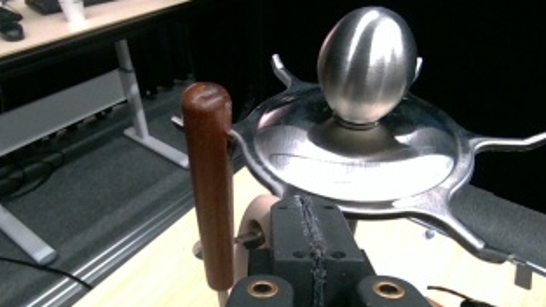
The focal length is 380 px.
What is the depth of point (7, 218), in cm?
154.1
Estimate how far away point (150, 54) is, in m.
2.275
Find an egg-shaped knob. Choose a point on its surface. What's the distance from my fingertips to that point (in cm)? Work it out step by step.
Where the fingertips would meet: at (301, 229), depth ≈ 11.4 cm
Egg-shaped knob: at (367, 60), depth ≈ 11.4 cm
Ahead = object depth − fingertip depth = 11.4 − 11.4 = 0.0 cm
Right of the fingertips ≈ 2.0 cm
Down from the fingertips ≈ -5.1 cm
Distance = √(ahead² + right² + down²) = √(0.0² + 2.0² + (-5.1)²) = 5.5 cm
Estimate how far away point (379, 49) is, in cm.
11.3
